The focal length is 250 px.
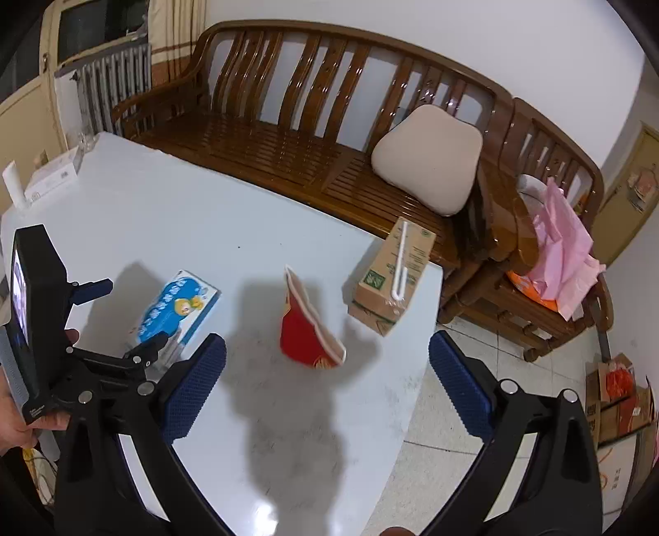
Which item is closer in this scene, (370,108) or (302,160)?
(302,160)

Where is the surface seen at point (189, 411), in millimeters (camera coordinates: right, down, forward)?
(-52, 54, 71)

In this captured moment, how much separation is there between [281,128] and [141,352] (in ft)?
3.96

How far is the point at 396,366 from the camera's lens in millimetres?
274

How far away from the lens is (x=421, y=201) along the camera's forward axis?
0.91 metres

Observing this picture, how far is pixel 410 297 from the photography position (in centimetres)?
24.0

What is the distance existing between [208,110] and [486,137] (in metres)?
1.47

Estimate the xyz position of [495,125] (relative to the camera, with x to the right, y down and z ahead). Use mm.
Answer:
(674, -565, 752)

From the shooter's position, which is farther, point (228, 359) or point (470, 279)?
point (470, 279)

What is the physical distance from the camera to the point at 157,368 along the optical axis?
0.20m

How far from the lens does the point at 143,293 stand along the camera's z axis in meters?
0.26

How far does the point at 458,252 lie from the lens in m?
0.77

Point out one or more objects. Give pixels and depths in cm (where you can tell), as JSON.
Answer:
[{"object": "pink bag", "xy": [564, 256]}, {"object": "white box", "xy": [54, 175]}, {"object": "brown drink carton", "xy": [391, 276], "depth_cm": 25.4}]

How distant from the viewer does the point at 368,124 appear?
1.07 m

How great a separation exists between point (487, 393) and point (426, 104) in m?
1.10

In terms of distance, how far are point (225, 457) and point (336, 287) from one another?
24.5 cm

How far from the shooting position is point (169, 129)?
3.213 ft

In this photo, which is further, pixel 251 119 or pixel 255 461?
pixel 251 119
